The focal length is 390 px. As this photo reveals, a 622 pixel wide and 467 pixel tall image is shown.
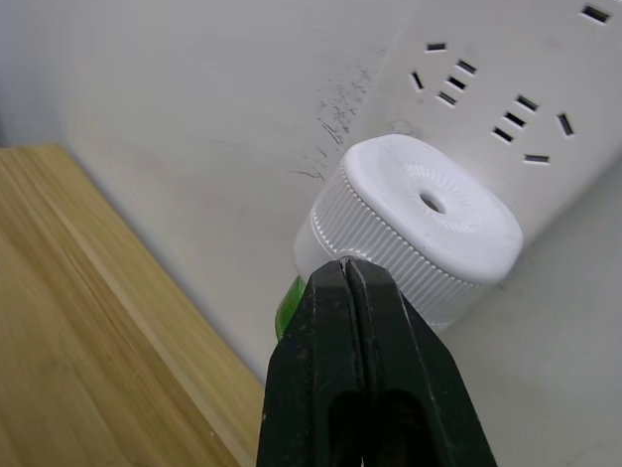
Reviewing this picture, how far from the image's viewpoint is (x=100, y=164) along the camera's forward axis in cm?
47.6

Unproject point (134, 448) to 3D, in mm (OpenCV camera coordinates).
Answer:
(-122, 149, 266)

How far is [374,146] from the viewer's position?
11.4cm

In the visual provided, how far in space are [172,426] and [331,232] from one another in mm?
252

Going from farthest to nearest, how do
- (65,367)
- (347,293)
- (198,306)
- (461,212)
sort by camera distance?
1. (198,306)
2. (65,367)
3. (461,212)
4. (347,293)

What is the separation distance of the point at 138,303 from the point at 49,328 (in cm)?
7.0

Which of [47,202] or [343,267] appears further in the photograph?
[47,202]

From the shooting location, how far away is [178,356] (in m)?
0.33

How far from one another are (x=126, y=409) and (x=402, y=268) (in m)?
0.27

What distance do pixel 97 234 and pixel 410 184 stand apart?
1.249 feet

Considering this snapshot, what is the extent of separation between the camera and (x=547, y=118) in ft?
0.40

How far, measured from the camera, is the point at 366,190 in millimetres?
98

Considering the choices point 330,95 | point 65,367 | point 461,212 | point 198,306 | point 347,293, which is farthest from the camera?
point 198,306

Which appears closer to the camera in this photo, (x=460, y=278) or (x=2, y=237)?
(x=460, y=278)

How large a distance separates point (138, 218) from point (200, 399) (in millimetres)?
235

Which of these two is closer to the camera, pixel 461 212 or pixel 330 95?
pixel 461 212

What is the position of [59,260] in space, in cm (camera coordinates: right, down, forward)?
(-23.7, 2.6, 36.0)

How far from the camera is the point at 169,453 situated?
0.888 ft

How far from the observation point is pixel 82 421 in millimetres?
268

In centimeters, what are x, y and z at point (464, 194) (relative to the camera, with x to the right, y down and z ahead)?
(4.8, -1.2, 11.9)

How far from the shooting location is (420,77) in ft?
0.46

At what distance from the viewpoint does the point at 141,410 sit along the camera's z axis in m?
0.29
